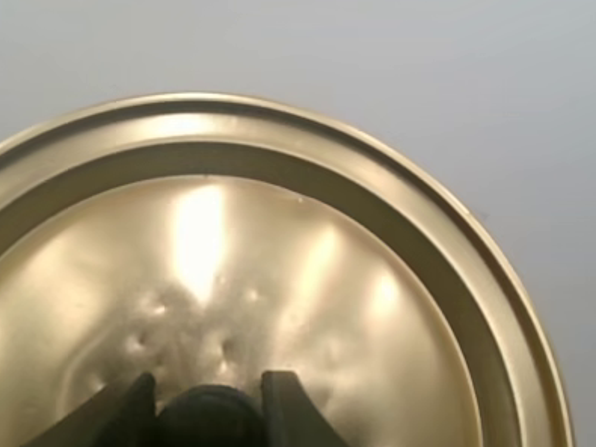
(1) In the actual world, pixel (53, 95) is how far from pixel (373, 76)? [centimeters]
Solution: Measured point to point, pixel (53, 95) and pixel (373, 76) are 21.3 centimeters apart.
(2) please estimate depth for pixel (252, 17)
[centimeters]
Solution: Pixel (252, 17) is at a depth of 39.8 centimeters.
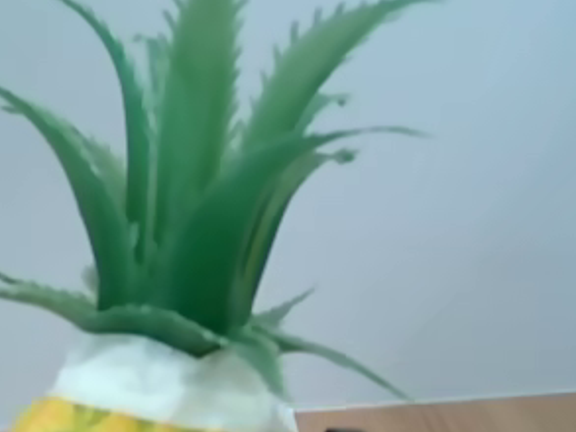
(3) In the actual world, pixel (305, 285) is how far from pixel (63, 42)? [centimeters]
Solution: Measured point to point, pixel (305, 285) and pixel (63, 42) are 19.7 centimeters apart.
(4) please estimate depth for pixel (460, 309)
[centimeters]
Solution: Pixel (460, 309) is at a depth of 48.4 centimeters.
